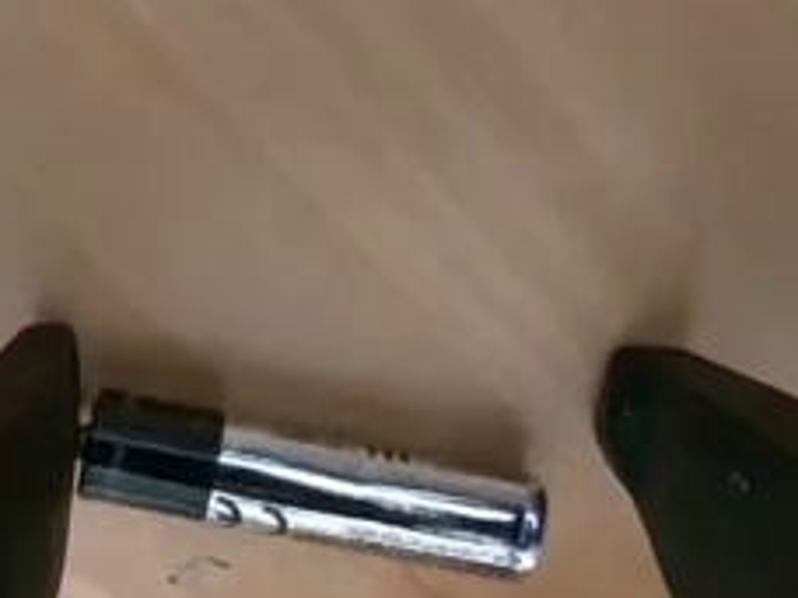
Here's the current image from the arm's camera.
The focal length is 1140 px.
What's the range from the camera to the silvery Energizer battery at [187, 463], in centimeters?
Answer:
10 centimeters
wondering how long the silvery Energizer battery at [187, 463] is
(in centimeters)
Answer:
4 centimeters
